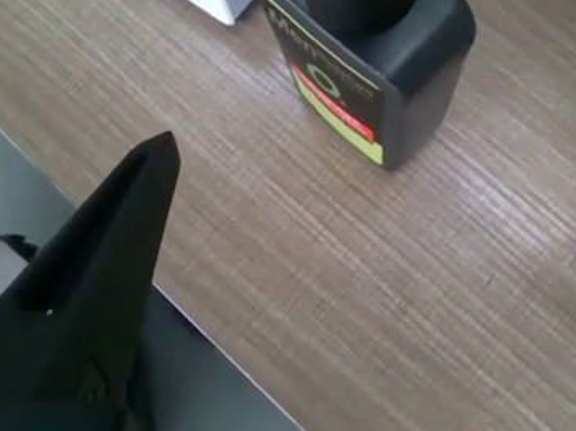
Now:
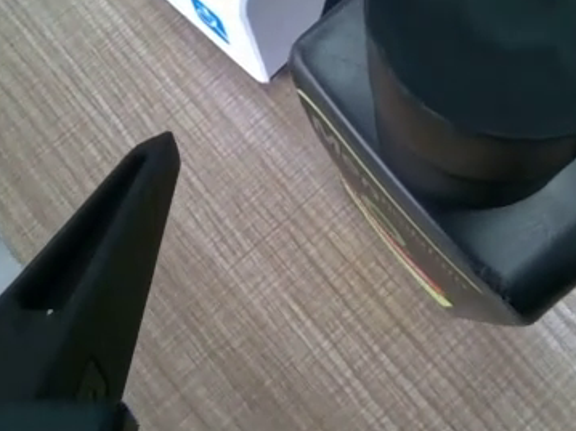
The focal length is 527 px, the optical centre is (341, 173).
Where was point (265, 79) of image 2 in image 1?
[231, 21]
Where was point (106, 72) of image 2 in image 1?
[104, 33]
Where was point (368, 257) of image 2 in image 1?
[324, 143]
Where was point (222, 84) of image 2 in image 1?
[197, 31]
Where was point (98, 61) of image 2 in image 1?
[96, 25]
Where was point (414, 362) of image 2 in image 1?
[367, 212]
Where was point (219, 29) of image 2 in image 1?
out of view
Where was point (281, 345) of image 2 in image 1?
[268, 214]
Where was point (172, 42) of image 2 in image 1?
[153, 4]
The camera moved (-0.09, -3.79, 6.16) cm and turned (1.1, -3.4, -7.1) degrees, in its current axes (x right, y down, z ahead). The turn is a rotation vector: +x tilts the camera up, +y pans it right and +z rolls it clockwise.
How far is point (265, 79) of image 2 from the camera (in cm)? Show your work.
In image 1: (231, 21)
Lens distortion: small
With the camera's turn undone = (231, 21) rotated by (-1.1, 3.4, 7.1) degrees = (282, 23)
Shift in y = 23 - 79 = -56 px
Pixels from centre = 23 - 173 = -150 px
Depth = (focal length × move down - pixels from centre × move ahead) / shift = (527 × (-3.79) - (-150) × 6.16) / (-56) = (-1997.33 - (-924)) / (-56) = -1073.33 / (-56) = 19.2 cm
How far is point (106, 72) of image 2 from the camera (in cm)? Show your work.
In image 1: (104, 33)
Lens distortion: small
With the camera's turn undone = (104, 33) rotated by (-1.1, 3.4, 7.1) degrees = (159, 21)
Shift in x = 159 - 106 = 53 px
Pixels from centre = 159 - 341 = -182 px
Depth = (focal length × move right - pixels from centre × move ahead) / shift = (527 × (-0.09) - (-182) × 6.16) / 53 = (-47.43 - (-1121.12)) / 53 = 1073.69 / 53 = 20.3 cm
